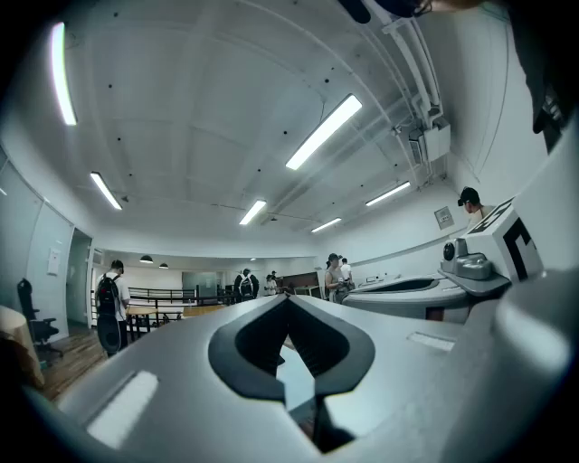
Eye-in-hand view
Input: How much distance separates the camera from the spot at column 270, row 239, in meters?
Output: 5.373
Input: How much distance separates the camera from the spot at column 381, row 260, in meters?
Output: 4.375
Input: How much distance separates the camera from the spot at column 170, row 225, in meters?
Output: 3.381
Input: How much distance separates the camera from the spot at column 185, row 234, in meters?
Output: 3.583
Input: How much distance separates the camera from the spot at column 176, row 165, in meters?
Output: 2.333
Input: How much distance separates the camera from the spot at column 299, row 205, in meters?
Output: 4.330
